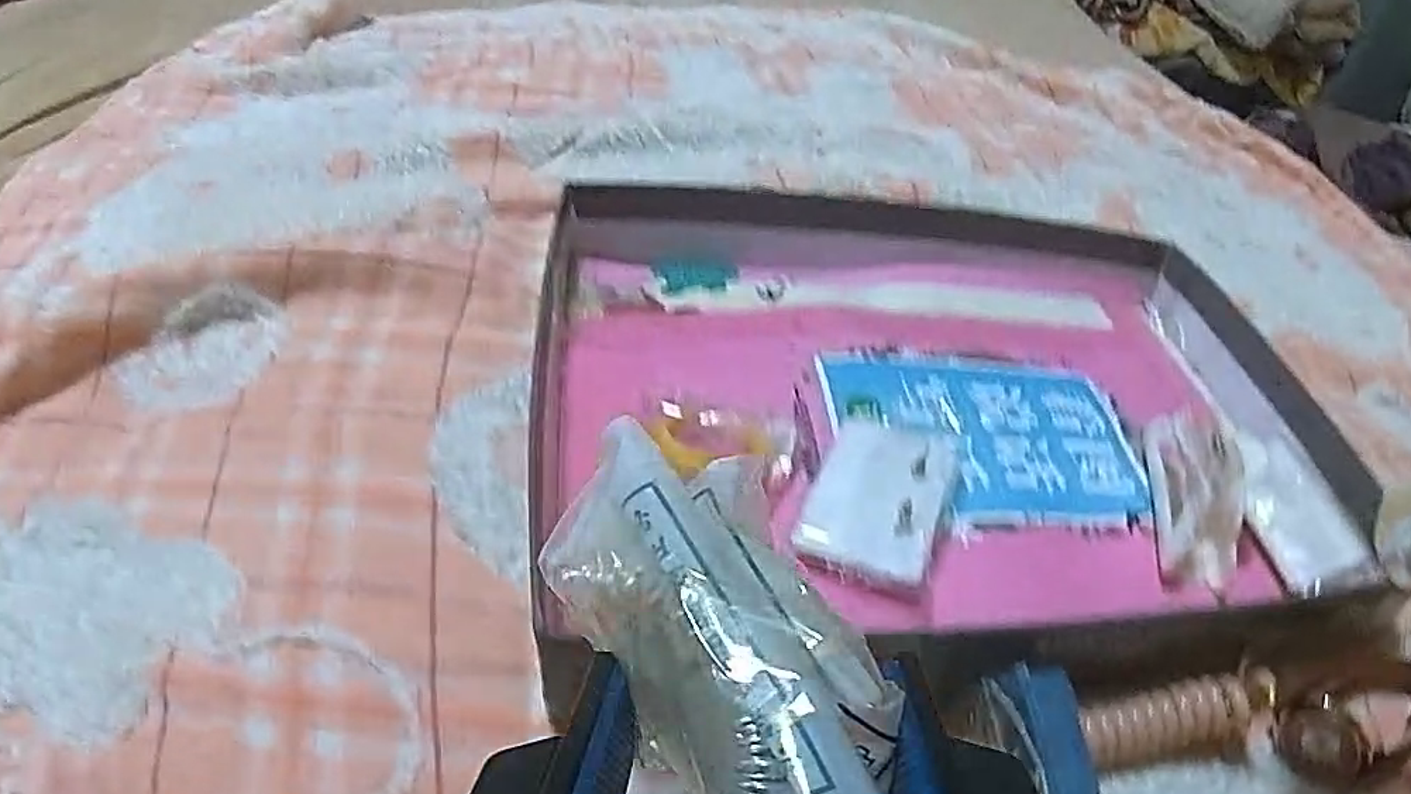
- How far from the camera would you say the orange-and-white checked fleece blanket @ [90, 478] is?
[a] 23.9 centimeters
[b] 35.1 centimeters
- [a]
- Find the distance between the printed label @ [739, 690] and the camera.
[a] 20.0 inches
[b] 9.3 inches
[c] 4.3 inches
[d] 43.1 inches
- [c]
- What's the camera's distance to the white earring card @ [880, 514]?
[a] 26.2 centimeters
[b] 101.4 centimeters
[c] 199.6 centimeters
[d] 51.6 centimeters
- [a]
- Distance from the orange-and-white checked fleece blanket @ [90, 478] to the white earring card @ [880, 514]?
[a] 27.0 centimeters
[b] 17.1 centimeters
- [a]
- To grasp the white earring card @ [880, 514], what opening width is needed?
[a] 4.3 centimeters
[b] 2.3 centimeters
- [a]
